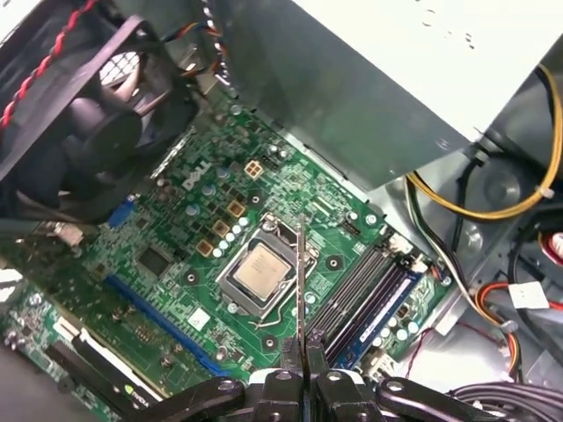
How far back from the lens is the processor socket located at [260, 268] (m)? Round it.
0.25 m
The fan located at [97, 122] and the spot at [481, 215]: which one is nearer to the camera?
The fan located at [97, 122]
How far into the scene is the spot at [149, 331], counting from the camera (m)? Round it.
0.23 m
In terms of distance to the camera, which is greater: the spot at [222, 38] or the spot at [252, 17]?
The spot at [222, 38]
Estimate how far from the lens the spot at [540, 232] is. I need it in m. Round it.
0.23 m
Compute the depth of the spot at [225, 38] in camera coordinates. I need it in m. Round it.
0.20 m
